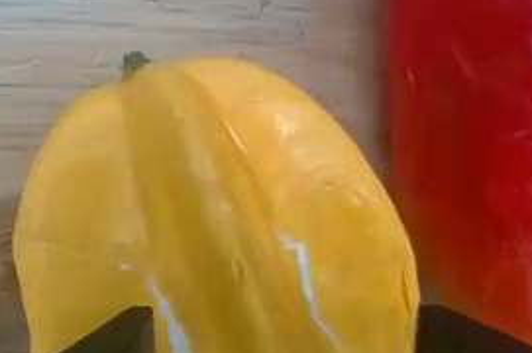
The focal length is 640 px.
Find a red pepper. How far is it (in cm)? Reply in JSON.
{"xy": [527, 97], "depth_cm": 13.0}
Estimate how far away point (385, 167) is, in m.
0.175
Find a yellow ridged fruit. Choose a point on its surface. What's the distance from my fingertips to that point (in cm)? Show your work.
Where the fingertips would meet: at (294, 333), depth ≈ 11.0 cm
Yellow ridged fruit: at (232, 273), depth ≈ 10.5 cm
Forward = object depth - fingertip depth = 10.5 - 11.0 = -0.5 cm
Right of the fingertips ≈ -1.1 cm
Down from the fingertips ≈ -1.1 cm
Straight-line distance = √(forward² + right² + down²) = √((-0.5)² + (-1.1)² + (-1.1)²) = 1.6 cm
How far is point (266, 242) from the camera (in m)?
0.106
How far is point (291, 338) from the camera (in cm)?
11.1
